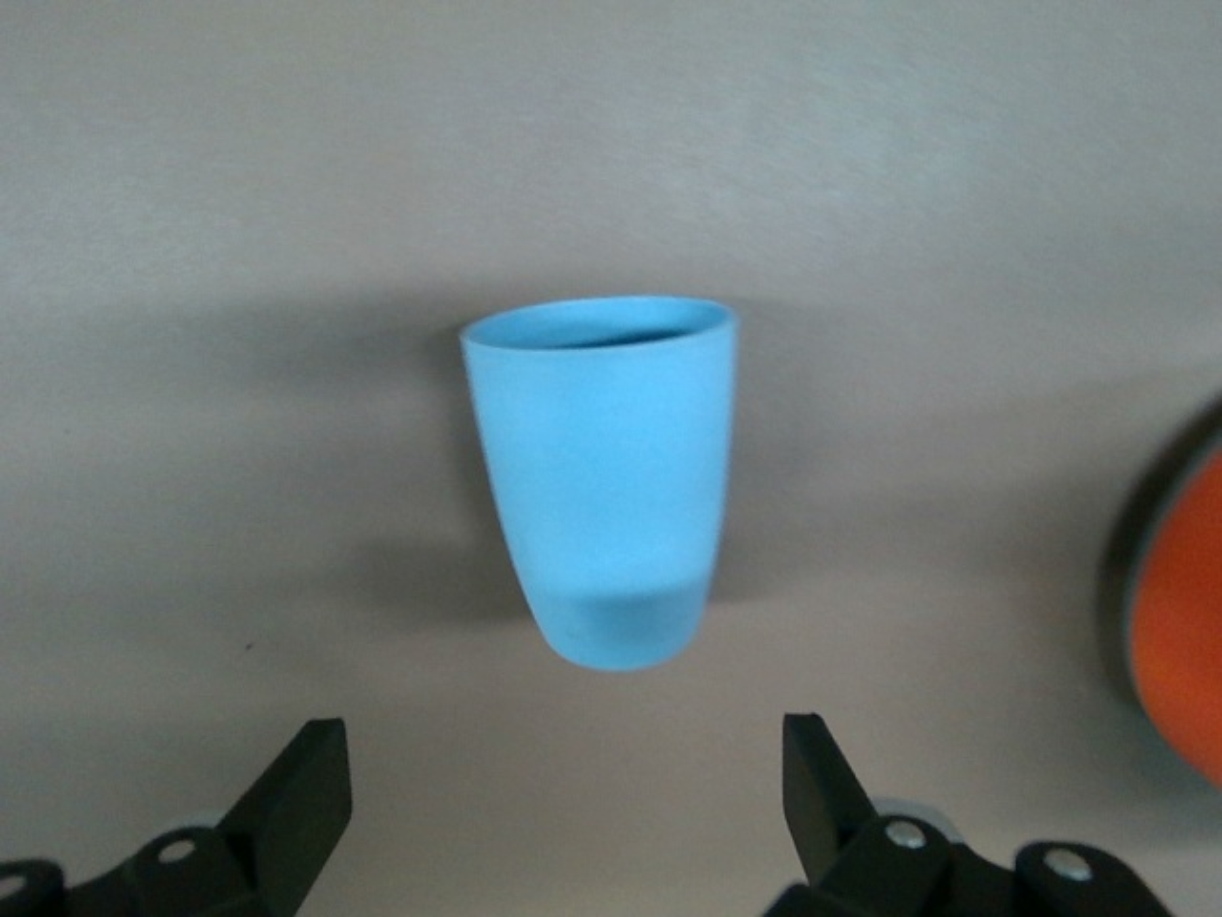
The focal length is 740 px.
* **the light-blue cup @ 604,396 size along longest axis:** 12 cm.
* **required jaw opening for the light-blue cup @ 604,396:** 7 cm.
